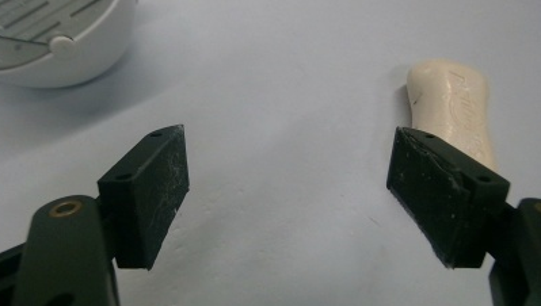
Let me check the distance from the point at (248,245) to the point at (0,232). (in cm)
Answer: 11.4
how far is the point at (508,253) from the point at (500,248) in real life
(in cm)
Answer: 0.3
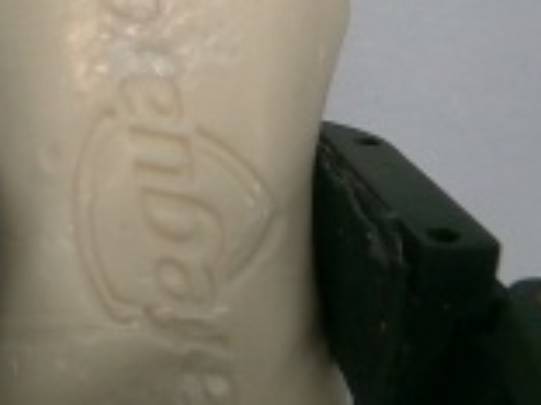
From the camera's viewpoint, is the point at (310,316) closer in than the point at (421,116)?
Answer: Yes
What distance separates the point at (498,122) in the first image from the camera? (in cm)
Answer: 20.7
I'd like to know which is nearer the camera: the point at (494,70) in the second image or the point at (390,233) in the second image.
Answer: point at (390,233) in the second image
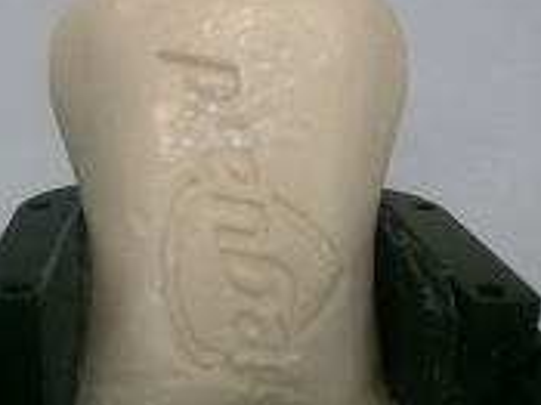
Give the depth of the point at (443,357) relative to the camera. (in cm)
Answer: 8.1
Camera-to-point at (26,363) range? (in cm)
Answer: 7.3
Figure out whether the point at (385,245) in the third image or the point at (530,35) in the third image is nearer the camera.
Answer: point at (385,245) in the third image
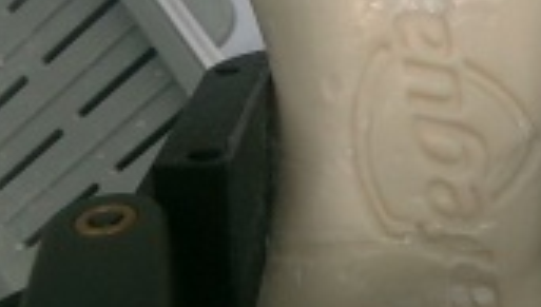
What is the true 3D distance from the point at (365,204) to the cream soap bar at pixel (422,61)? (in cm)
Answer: 2.0
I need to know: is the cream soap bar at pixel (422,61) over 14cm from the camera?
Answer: No
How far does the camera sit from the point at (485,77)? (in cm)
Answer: 8.7
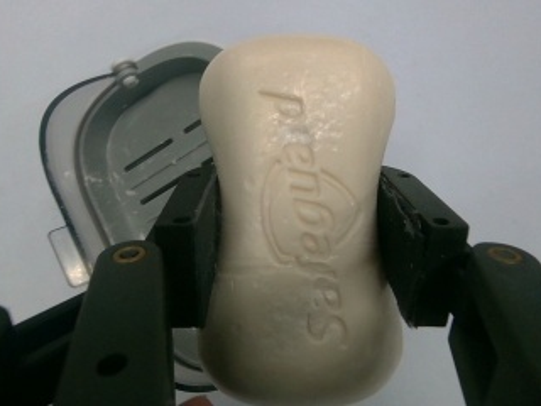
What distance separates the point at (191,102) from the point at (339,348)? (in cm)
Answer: 11.2
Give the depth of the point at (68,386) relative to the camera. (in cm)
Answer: 4.7
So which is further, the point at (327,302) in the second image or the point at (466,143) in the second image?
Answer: point at (466,143) in the second image
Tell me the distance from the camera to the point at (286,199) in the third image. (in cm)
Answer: 9.2
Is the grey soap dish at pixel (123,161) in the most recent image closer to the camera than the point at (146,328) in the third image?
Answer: No
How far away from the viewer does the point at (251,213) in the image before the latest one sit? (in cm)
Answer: 8.8
